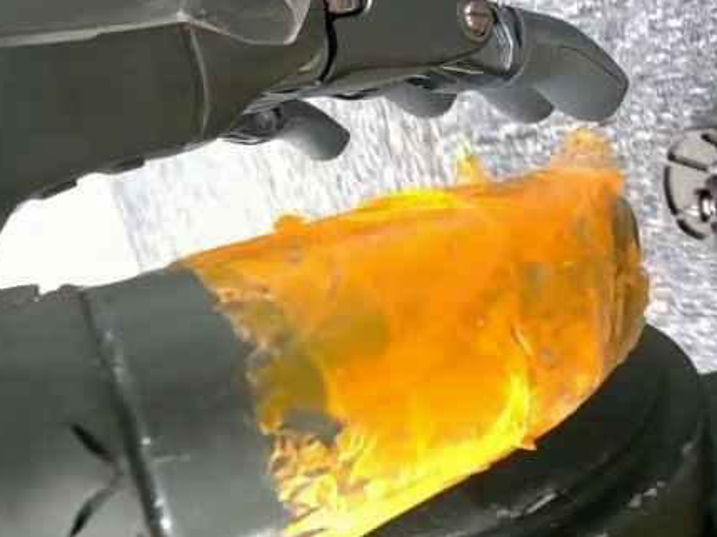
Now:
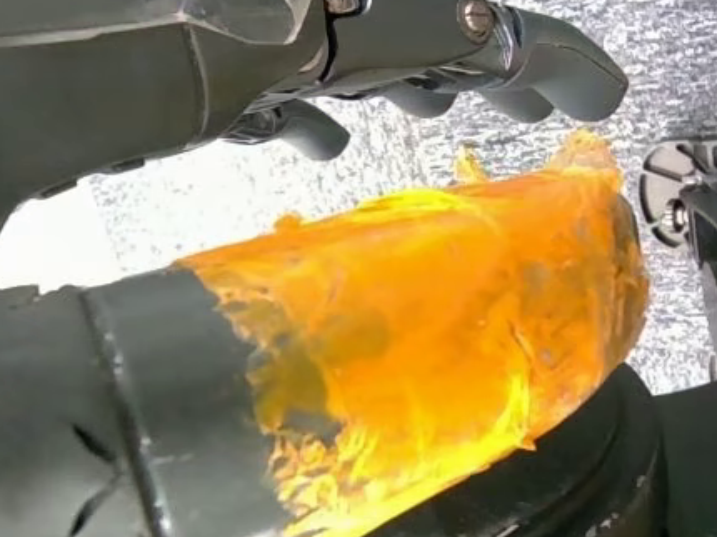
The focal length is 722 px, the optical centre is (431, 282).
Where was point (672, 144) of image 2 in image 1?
[697, 133]
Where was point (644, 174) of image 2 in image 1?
[668, 165]
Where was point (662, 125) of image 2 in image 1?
[686, 115]
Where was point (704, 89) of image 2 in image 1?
out of view
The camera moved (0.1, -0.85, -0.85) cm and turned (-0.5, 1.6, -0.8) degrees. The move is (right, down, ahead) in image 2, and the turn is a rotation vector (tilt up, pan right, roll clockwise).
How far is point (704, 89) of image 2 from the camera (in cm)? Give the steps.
Match in image 1: out of view, so can't triangulate
Depth by eye ≈ 58.1 cm
